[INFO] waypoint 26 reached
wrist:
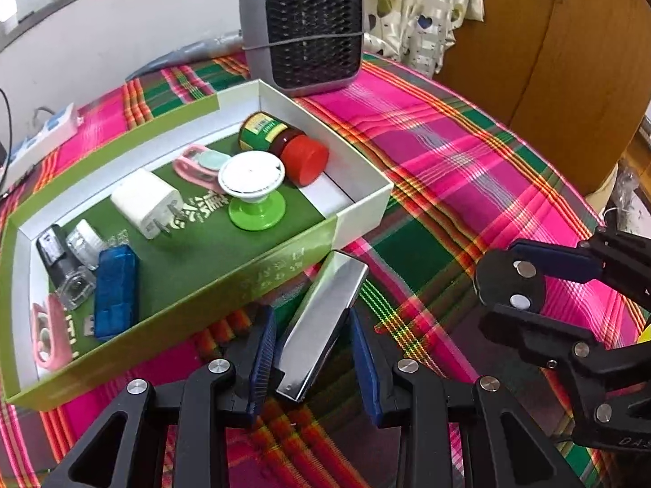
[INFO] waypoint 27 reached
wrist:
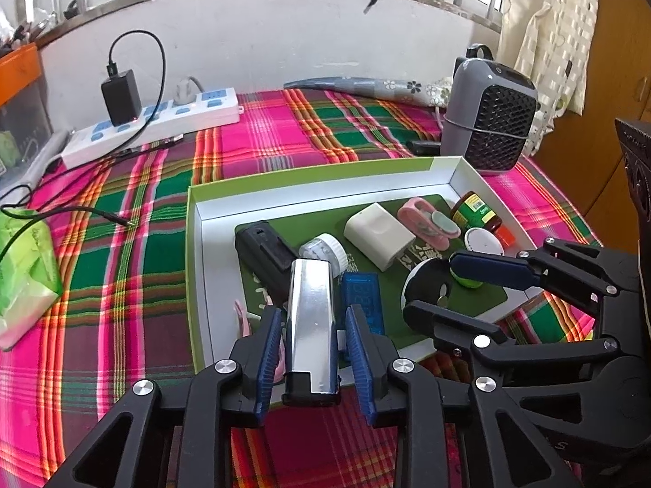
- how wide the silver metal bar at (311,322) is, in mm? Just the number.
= 22
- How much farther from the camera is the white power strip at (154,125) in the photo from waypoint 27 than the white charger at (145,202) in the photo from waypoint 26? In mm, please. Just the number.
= 134
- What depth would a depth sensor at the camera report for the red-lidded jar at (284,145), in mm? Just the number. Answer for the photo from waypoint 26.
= 152
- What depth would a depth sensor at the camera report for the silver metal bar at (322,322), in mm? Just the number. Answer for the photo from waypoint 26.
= 119
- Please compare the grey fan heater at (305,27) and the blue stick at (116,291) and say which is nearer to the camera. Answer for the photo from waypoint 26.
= blue stick
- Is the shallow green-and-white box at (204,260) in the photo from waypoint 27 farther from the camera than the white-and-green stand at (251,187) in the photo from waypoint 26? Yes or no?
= yes
